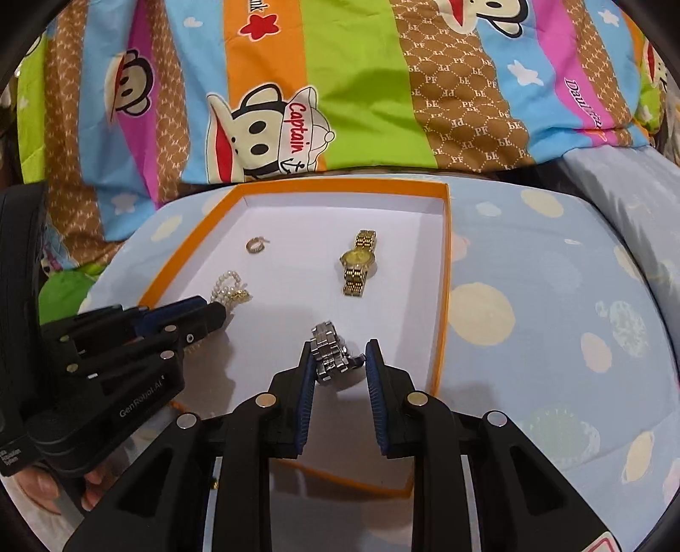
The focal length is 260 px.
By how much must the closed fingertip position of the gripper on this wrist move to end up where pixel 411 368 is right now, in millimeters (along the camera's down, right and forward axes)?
(7, 36, 2)

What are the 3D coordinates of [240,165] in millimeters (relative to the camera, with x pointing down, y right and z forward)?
(-188, -158, 359)

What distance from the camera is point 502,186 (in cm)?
22.7

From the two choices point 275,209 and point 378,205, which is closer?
point 378,205

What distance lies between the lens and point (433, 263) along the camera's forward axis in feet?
0.573

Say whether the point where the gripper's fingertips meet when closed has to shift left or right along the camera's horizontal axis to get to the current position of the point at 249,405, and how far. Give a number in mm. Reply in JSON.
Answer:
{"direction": "left", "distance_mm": 30}

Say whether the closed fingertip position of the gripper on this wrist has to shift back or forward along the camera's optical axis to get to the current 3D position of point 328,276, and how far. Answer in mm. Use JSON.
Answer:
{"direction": "forward", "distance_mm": 54}

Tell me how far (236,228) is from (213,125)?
0.822 feet

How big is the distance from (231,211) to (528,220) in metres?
0.287

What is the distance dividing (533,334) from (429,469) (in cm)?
12.2

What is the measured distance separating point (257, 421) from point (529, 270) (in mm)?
190

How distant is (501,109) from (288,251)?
0.336 metres

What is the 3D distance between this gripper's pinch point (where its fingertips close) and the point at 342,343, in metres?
0.015

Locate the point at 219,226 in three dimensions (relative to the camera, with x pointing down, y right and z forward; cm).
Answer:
(-5.8, -12.0, 23.3)

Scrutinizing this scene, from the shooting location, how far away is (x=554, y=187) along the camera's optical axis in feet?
0.828

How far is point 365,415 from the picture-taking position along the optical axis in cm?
11.9

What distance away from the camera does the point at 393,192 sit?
207mm

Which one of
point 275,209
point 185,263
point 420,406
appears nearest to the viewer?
point 420,406

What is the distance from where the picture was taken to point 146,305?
0.163m

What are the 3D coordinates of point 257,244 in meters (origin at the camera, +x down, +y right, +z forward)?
(-0.036, -0.073, 0.218)

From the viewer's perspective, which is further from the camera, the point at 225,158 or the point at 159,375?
the point at 225,158

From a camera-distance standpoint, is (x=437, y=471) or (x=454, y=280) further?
(x=454, y=280)

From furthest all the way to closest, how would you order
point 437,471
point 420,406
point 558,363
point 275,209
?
point 275,209 → point 558,363 → point 420,406 → point 437,471

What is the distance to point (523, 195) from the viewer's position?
214mm

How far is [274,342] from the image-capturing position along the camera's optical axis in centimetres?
15.6

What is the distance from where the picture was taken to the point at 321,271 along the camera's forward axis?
0.613 feet

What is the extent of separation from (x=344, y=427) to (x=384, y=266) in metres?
0.109
